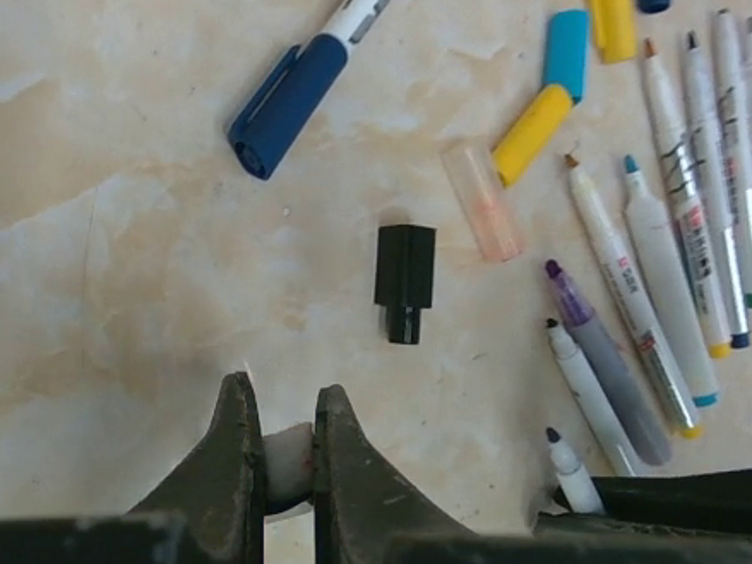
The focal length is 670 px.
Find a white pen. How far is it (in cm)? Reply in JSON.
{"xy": [670, 132], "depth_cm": 25.8}
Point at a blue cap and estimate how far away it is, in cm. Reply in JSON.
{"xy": [268, 126], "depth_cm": 16.2}
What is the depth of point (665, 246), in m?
0.252
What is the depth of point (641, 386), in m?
0.264
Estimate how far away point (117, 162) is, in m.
0.153
